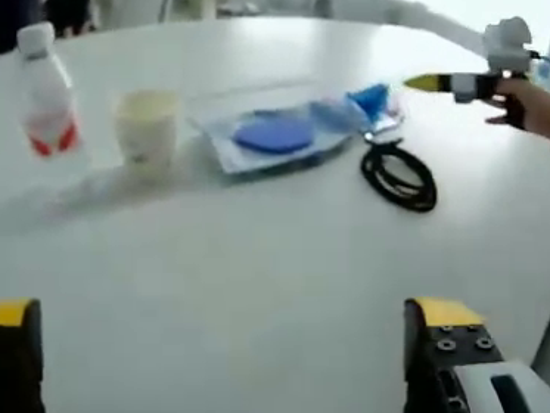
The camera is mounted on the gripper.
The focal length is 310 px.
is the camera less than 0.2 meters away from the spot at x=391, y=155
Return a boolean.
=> false
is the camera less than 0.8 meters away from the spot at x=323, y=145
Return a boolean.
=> true
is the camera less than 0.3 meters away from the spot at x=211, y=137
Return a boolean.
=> false
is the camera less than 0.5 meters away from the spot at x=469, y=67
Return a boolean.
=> false
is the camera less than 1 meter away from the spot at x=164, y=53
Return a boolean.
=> true
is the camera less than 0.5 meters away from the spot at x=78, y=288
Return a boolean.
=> true
